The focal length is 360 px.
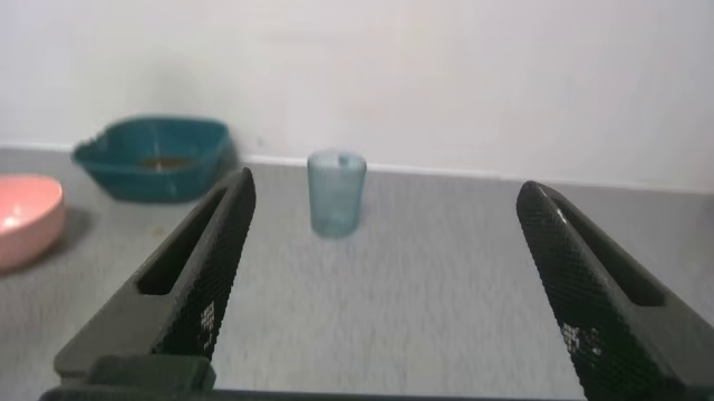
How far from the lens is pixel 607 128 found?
2.322 feet

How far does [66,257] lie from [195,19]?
16.71 inches

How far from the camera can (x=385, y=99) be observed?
26.84 inches

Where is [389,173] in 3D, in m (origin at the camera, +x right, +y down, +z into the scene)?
(0.073, -0.064, 0.742)

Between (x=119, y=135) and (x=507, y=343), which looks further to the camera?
(x=119, y=135)

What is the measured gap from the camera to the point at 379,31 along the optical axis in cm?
62.1

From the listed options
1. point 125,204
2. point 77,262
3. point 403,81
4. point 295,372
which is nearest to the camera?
point 295,372

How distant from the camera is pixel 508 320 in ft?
1.434

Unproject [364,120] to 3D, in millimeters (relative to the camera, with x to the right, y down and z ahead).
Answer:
(19, -163, 704)

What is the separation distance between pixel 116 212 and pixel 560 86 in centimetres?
79.5

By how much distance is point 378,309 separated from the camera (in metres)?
0.437

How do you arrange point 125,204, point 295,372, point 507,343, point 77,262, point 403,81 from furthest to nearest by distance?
point 403,81, point 125,204, point 77,262, point 507,343, point 295,372

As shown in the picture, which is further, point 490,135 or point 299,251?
point 490,135

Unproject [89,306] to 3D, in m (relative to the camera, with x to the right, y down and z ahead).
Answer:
(-0.300, 0.116, 0.406)

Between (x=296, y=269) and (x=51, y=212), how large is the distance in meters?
0.305

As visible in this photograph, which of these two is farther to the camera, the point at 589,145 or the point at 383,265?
the point at 589,145

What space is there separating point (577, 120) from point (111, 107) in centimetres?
90.2

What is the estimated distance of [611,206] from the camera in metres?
0.692

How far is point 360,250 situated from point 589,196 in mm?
509

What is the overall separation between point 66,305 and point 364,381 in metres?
0.343

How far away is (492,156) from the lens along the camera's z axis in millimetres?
741

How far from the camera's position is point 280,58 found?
2.114 feet

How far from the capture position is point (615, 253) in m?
0.088
